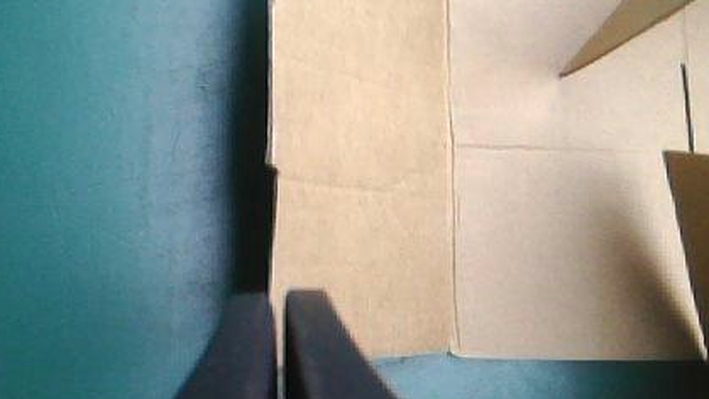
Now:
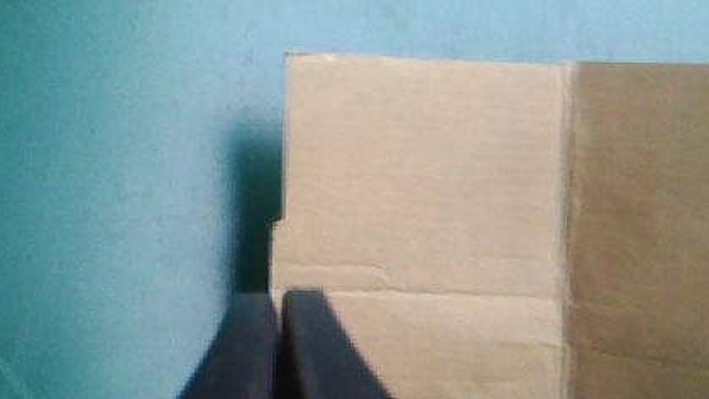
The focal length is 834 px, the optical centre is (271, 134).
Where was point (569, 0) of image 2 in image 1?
out of view
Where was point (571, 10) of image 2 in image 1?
out of view
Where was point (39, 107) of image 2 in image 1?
out of view
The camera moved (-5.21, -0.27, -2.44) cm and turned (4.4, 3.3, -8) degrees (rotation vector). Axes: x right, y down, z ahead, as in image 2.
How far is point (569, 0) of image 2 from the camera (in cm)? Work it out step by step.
Match in image 1: out of view, so can't triangulate
Estimated depth ≈ 38.7 cm
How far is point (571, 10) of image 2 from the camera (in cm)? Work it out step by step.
Match in image 1: out of view, so can't triangulate
Estimated depth ≈ 38.6 cm
